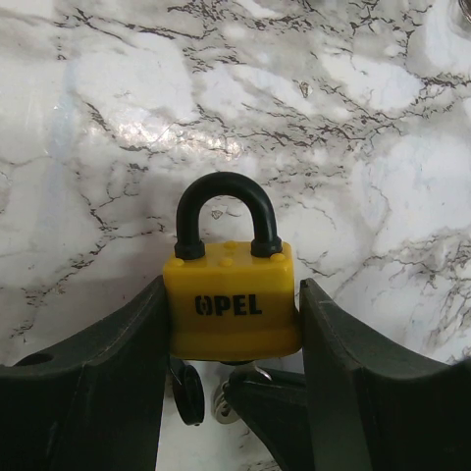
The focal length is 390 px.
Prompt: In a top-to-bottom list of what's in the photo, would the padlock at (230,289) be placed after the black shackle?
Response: Yes.

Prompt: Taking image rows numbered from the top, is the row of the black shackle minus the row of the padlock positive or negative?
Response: Negative.

